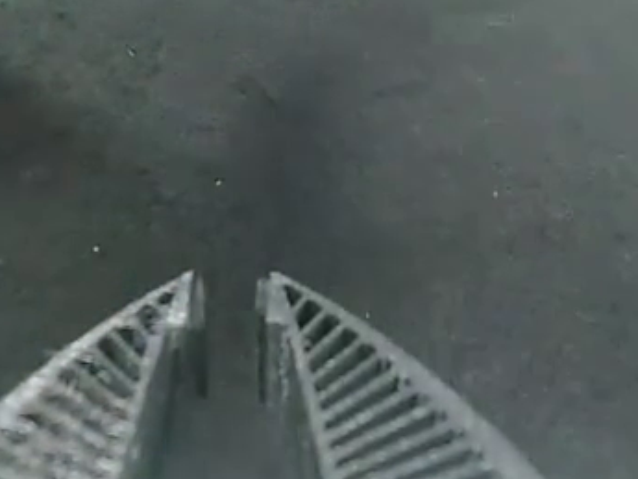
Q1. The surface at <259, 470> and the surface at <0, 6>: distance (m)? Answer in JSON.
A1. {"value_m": 0.200}

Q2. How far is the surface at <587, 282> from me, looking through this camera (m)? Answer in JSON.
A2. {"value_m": 0.253}

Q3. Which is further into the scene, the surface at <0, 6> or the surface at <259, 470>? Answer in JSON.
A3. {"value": "surface at <0, 6>"}

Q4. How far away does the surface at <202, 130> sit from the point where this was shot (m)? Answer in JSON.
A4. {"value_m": 0.274}

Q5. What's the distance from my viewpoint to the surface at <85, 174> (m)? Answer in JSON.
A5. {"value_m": 0.255}

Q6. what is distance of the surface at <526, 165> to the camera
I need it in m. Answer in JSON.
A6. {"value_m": 0.282}

